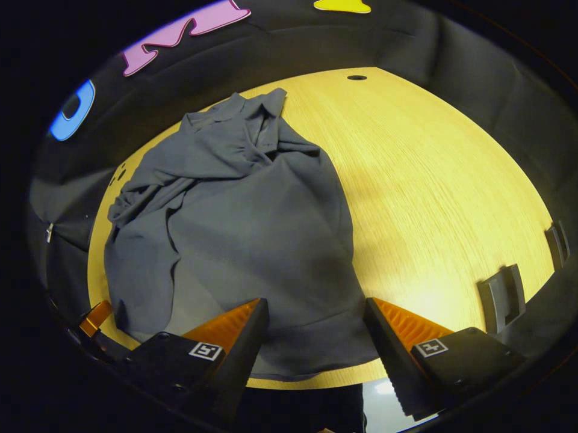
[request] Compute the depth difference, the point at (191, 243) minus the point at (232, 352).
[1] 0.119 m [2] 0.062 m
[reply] [1] 0.119 m
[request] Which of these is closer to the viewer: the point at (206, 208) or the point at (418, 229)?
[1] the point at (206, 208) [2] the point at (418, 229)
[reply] [2] the point at (418, 229)
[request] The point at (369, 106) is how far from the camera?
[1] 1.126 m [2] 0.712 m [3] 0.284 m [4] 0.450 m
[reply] [3] 0.284 m
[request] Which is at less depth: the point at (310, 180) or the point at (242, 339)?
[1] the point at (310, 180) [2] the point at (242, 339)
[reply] [2] the point at (242, 339)
